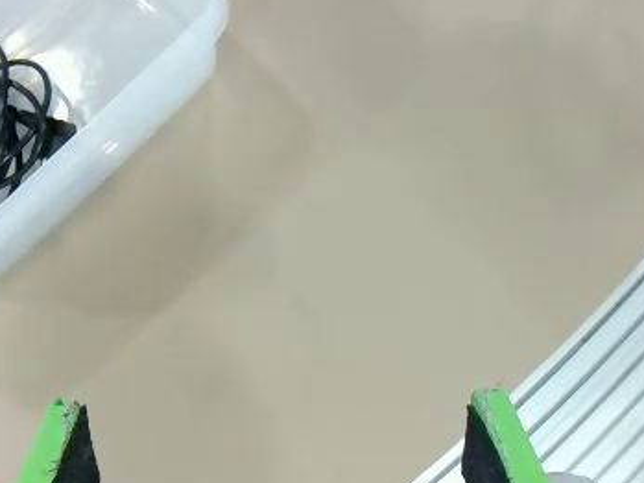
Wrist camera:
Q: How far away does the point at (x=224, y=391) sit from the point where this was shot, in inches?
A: 19.4 inches or so.
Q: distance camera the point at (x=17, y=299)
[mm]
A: Approximately 503 millimetres.
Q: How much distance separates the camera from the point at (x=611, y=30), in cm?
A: 55.9 centimetres, roughly.
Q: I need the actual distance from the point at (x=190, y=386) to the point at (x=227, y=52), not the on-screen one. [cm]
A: About 27.6 centimetres, straight-line.
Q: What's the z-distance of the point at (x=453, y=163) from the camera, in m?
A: The camera is 0.531 metres from the point at (x=453, y=163).
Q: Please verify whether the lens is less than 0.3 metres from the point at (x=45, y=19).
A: No
